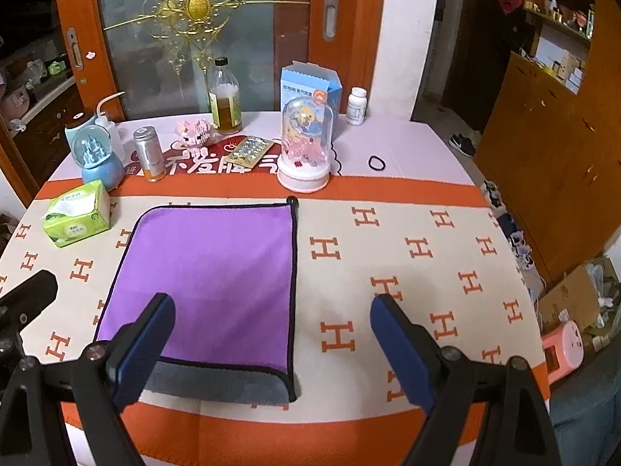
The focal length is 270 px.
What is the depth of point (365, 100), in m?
0.660
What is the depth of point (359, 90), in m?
0.651
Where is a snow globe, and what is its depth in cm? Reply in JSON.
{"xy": [307, 118], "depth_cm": 42.7}
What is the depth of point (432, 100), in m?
2.741
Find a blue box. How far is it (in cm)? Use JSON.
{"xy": [302, 79], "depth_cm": 52.6}
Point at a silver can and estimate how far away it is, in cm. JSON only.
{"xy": [146, 140], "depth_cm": 48.5}
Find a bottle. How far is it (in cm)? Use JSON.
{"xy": [225, 106], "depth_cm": 60.5}
